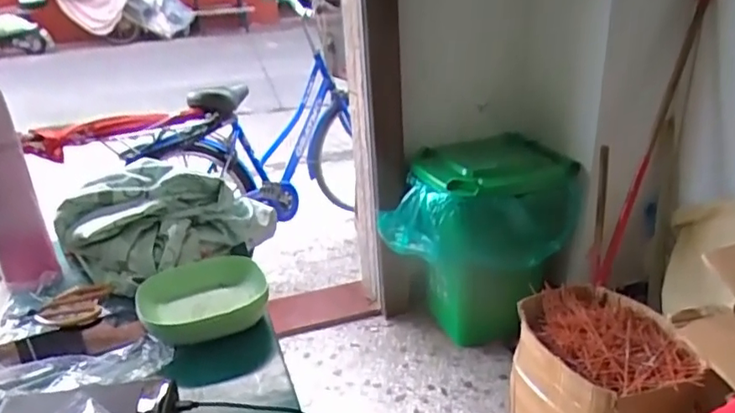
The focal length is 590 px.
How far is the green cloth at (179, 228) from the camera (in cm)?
80.2
